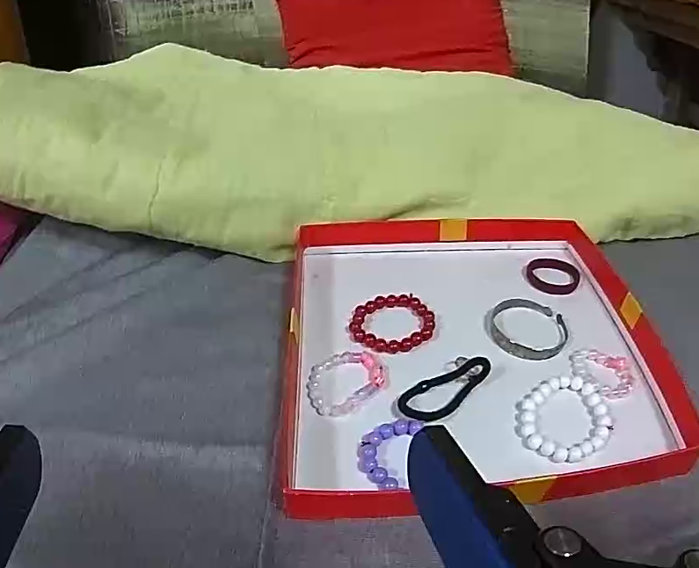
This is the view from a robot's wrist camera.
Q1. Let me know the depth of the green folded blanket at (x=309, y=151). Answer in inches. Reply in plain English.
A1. Along the camera's viewing axis, the green folded blanket at (x=309, y=151) is 18.6 inches out.

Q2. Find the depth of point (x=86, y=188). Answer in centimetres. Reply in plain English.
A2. Measured from the camera, point (x=86, y=188) is 42.1 centimetres away.

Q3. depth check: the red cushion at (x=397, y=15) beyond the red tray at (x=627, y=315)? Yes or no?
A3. yes

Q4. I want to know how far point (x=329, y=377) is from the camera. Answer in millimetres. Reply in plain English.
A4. In camera coordinates, point (x=329, y=377) has a depth of 362 millimetres.

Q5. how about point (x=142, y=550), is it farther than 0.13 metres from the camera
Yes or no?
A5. yes

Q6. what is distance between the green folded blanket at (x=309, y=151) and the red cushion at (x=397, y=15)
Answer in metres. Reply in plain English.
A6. A straight line from the green folded blanket at (x=309, y=151) to the red cushion at (x=397, y=15) would be 0.531 metres long.

